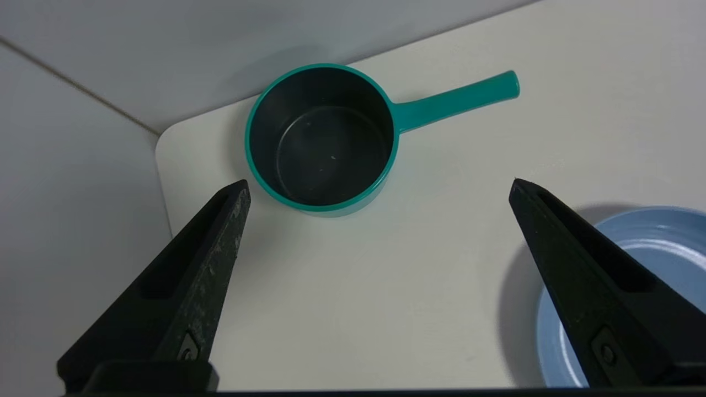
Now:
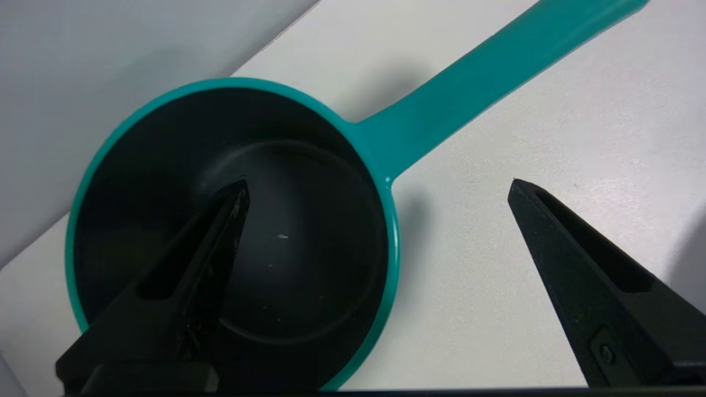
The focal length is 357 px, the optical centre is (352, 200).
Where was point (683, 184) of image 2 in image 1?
hidden
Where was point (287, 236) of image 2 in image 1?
[335, 158]
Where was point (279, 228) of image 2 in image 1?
[332, 156]
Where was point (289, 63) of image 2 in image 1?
[369, 73]
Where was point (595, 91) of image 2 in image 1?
[524, 145]
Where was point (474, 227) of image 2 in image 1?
[436, 191]
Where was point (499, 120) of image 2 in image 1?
[469, 142]
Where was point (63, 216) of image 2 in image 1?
[213, 109]
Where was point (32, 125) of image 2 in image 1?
[222, 56]
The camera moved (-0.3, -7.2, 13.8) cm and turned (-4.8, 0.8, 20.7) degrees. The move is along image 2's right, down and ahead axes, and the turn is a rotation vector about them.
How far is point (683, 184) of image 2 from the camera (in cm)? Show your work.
In image 1: hidden, so can't triangulate
Estimated depth ~ 16.7 cm
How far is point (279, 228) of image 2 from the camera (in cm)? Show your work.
In image 1: (332, 156)
Lens distortion: small
Corrected for the turn = (332, 156) rotated by (4.8, -0.8, -20.7) degrees = (307, 137)
Disparity in y = 137 - 228 = -91 px
Pixels from centre = 137 - 200 = -63 px
Depth = (focal length * move down - pixels from centre * move ahead) / disparity = (357 * (-7.2) - (-63) * 13.8) / (-91) = (-2570.4 - (-869.4)) / (-91) = -1701 / (-91) = 18.7 cm
